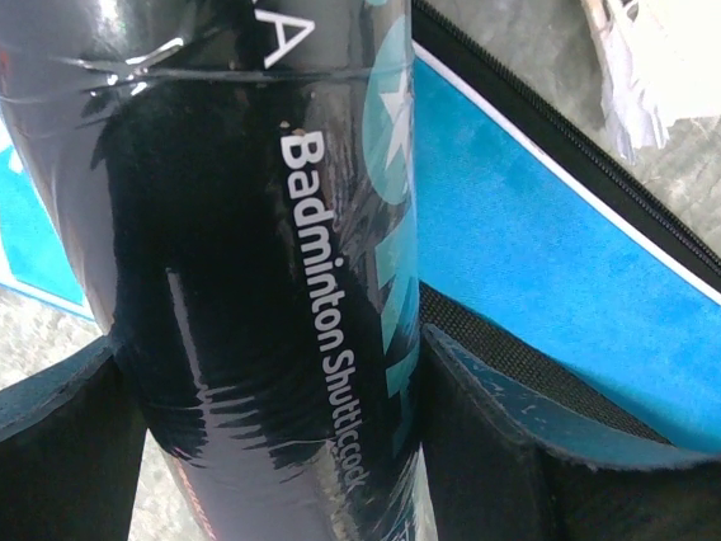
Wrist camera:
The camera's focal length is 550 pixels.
The depth of the spot at pixel (114,191) is 76 millimetres.
The depth of the spot at pixel (126,470) is 116 millimetres.
The depth of the spot at pixel (664,36) is 147 millimetres.
The depth of the spot at pixel (305,127) is 75 millimetres.
The depth of the spot at pixel (503,387) is 101 millimetres.
The depth of the spot at pixel (320,263) is 86 millimetres.
